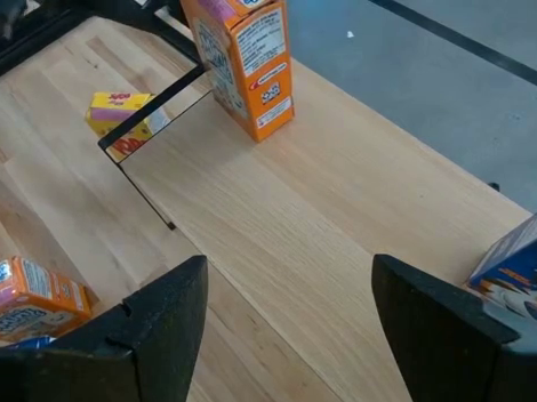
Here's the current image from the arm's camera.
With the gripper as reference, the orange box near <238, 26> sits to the left.
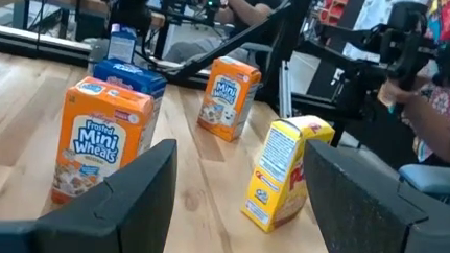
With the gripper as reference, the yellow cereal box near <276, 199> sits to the right.
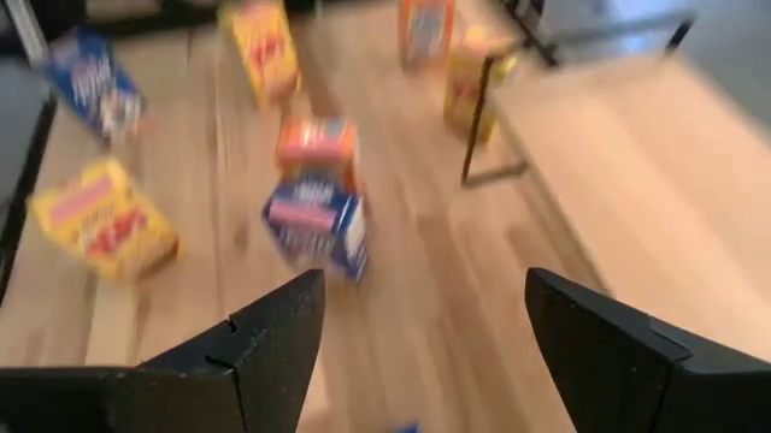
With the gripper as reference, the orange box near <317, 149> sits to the left.
